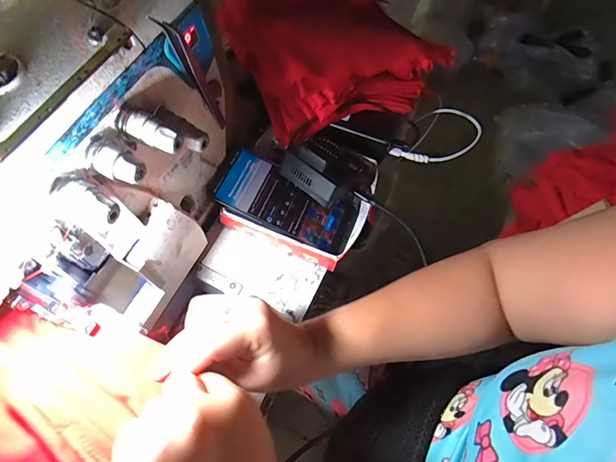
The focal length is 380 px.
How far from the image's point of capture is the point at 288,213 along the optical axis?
42.3 cm

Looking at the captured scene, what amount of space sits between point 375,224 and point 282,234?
67.2cm

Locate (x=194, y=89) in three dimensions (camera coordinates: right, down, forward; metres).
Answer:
(-0.098, -0.121, 0.313)

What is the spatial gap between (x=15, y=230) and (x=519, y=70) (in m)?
1.71

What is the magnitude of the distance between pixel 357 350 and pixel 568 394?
0.464 ft

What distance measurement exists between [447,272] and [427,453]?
0.506ft

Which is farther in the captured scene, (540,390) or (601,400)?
(540,390)

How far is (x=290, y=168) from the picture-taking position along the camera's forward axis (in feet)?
1.36

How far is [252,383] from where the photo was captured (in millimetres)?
275

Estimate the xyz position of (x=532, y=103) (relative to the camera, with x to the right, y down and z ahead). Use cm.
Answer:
(83.2, -47.6, 148.0)

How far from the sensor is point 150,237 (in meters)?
0.31

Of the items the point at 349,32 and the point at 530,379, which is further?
the point at 349,32

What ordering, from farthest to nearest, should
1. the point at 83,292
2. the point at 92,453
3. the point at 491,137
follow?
1. the point at 491,137
2. the point at 83,292
3. the point at 92,453

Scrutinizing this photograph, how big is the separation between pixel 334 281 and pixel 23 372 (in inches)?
38.61

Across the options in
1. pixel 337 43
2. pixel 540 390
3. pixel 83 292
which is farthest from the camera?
pixel 337 43

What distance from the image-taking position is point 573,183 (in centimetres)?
54.1

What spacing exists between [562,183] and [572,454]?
1.499 ft

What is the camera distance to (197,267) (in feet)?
1.37

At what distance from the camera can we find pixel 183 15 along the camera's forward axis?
27.9 cm

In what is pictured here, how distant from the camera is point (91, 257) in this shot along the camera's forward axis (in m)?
0.27

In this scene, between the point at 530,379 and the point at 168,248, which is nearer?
the point at 530,379

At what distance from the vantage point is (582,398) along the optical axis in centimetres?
20.6

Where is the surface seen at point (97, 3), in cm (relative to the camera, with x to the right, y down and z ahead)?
(-14.4, -15.6, 24.5)
